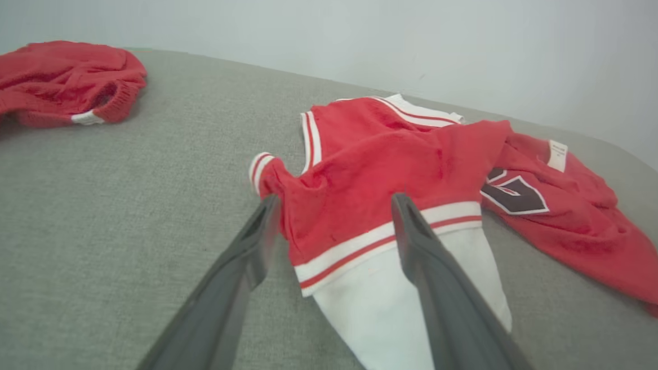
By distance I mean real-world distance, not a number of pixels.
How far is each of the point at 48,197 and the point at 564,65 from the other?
934 mm

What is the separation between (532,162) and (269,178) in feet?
0.88

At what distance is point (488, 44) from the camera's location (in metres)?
0.61

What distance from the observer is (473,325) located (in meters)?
0.06

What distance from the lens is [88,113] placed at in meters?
0.23

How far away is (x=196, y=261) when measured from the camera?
0.567 ft

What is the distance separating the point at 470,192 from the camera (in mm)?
201

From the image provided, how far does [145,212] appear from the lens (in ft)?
0.62

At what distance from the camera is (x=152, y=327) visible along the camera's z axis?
0.471 ft

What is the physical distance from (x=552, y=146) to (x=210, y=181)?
36.1 cm

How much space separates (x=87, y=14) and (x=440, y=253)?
812mm

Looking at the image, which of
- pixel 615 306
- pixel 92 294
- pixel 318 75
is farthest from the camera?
pixel 318 75

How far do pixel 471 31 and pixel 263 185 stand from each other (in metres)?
0.65

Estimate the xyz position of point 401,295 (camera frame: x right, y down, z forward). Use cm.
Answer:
(4.4, 6.8, 16.4)

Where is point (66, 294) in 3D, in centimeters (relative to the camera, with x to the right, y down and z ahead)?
(-14.7, 6.1, 14.5)

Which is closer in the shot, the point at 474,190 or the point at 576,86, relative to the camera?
the point at 474,190

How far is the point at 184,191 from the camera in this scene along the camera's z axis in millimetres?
208

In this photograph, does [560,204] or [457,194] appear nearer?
[457,194]

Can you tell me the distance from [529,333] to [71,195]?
13.21 inches

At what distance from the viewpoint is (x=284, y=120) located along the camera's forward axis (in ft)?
1.01

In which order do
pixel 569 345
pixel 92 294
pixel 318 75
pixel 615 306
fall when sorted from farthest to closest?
1. pixel 318 75
2. pixel 615 306
3. pixel 569 345
4. pixel 92 294

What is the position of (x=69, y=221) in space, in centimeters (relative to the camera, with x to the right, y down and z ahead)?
(-17.1, 2.4, 17.5)

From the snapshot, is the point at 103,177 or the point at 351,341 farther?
the point at 103,177
